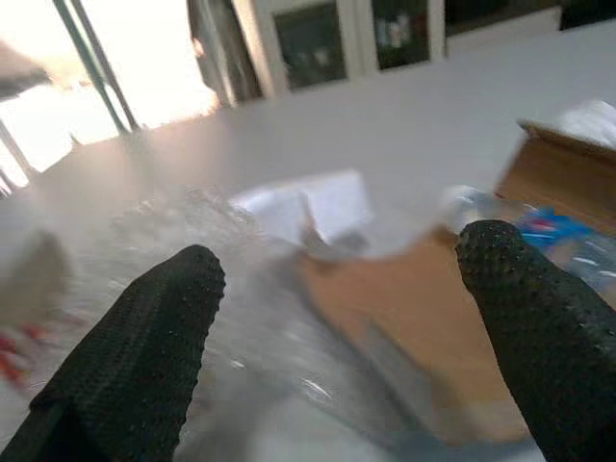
What's the camera depth reading for pixel (335, 410) (metres)? Answer: 0.167 m
I want to know how far pixel (307, 293) is from the camera. Use metres. Answer: 0.228 m
How much greater is the camera distance to pixel (303, 242) than to pixel (160, 351) (metres)? Answer: 0.190 m
